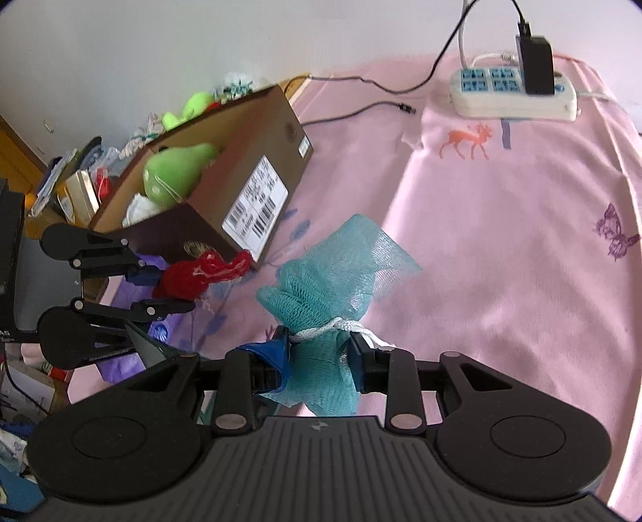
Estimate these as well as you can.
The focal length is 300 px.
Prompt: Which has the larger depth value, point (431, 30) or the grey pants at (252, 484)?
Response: I can't see the grey pants here.

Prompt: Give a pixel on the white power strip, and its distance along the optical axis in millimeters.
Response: (514, 96), 255 mm

